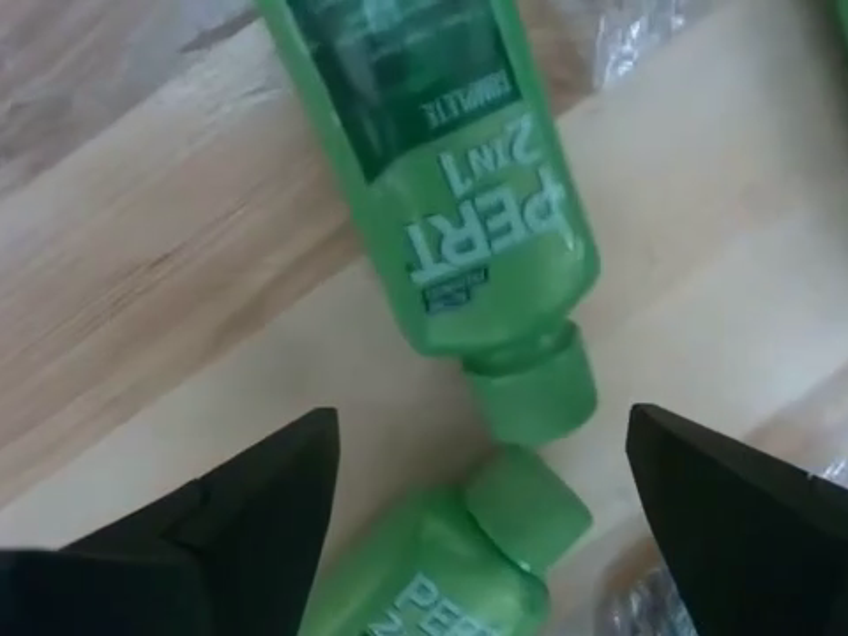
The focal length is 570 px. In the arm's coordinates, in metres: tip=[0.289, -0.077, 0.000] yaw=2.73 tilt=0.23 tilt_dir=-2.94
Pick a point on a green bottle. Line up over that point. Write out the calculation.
Green bottle: at (412, 71)
Where the gripper would land: (491, 423)
Error right in the image ~ -0.016 m
Error up in the image ~ 0.060 m
Image right, in the arm's axes = (cos(yaw), sin(yaw)) = (cos(2.73), sin(2.73)) = (-0.916, 0.400)
Image up, in the arm's axes = (-sin(yaw), cos(yaw)) = (-0.400, -0.916)
Move = error right * image right + error up * image up = -0.016 * (-0.916, 0.400) + 0.060 * (-0.400, -0.916) = (-0.009, -0.061) m
New position = tip + move = (0.289, -0.077) + (-0.009, -0.061) = (0.280, -0.138) m
Distance to move = sqrt((-0.009)**2 + (-0.061)**2) = 0.062 m
Already lined up (within 0.02 m)? 0.062 >= 0.02, so no
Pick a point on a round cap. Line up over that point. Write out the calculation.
Round cap: at (530, 513)
Where the gripper would land: (491, 423)
Error right in the image ~ 0.006 m
Error up in the image ~ -0.016 m
Image right, in the arm's axes = (cos(yaw), sin(yaw)) = (cos(2.73), sin(2.73)) = (-0.916, 0.400)
Image up, in the arm's axes = (-sin(yaw), cos(yaw)) = (-0.400, -0.916)
Move = error right * image right + error up * image up = 0.006 * (-0.916, 0.400) + (-0.016) * (-0.400, -0.916) = (0.001, 0.017) m
New position = tip + move = (0.289, -0.077) + (0.001, 0.017) = (0.290, -0.060) m
Distance to move = sqrt(0.001**2 + 0.017**2) = 0.017 m
Already lined up (within 0.02 m)? 0.017 < 0.02, so yes
